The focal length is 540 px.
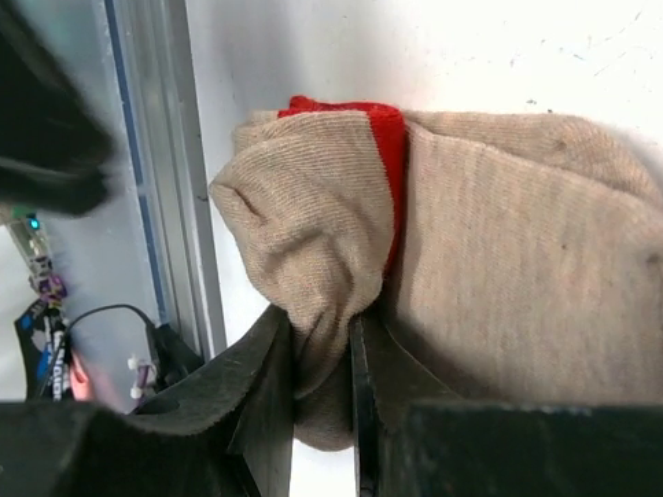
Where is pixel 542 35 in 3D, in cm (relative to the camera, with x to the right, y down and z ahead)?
(3.8, -3.8, 9.5)

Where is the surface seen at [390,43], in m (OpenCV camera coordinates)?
(0.014, -0.048, 0.125)

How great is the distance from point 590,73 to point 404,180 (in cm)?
4.5

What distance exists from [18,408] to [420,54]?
10.7 centimetres

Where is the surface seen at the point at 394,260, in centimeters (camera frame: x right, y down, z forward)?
(1.5, 0.3, 13.0)

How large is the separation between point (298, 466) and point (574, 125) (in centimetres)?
19.6

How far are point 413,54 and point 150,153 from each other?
0.191 meters

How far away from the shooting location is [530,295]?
0.095 meters

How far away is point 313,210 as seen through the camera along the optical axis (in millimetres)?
115

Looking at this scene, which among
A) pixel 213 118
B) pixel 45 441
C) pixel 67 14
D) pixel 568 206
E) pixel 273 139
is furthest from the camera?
pixel 67 14

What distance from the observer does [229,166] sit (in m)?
0.122

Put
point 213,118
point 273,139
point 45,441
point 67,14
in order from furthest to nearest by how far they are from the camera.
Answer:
1. point 67,14
2. point 213,118
3. point 273,139
4. point 45,441

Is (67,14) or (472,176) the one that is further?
(67,14)

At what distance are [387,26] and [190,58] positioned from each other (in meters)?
0.121

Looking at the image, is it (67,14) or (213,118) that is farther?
(67,14)

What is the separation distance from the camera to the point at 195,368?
0.294 meters

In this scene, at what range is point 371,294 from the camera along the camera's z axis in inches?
4.89

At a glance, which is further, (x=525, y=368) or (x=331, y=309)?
(x=331, y=309)

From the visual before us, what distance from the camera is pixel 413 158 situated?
0.384 feet

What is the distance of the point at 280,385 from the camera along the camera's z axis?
0.105 metres

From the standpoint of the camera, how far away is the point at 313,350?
0.125 metres

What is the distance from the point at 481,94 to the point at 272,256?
56mm

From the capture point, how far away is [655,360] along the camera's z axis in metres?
0.078
